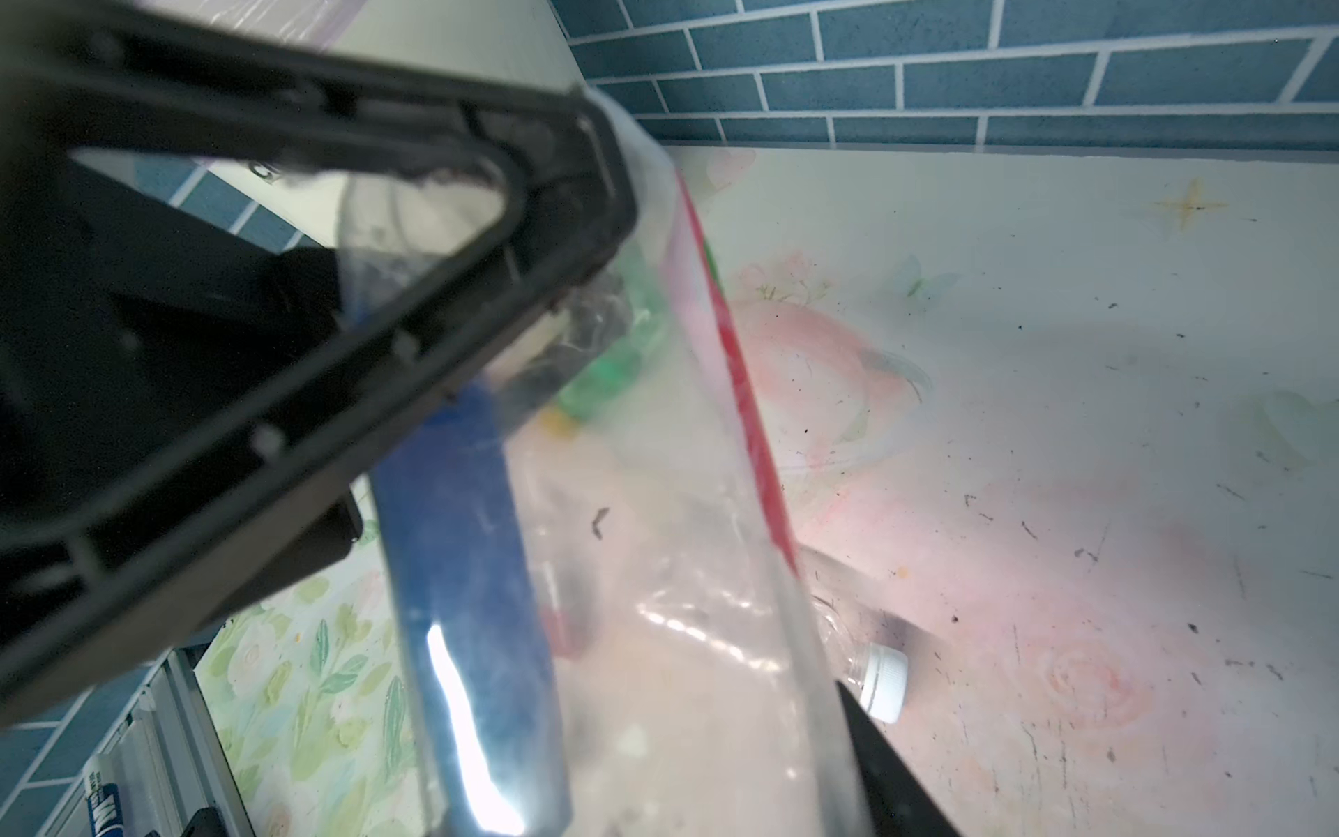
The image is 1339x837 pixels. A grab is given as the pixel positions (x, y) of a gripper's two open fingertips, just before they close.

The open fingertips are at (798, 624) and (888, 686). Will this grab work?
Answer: No

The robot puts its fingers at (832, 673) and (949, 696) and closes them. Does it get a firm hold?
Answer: Yes

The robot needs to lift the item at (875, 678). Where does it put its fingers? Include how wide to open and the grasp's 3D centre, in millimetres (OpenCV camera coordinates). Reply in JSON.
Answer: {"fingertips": [[848, 670], [930, 695]], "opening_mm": 40, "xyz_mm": [108, 119, 247]}

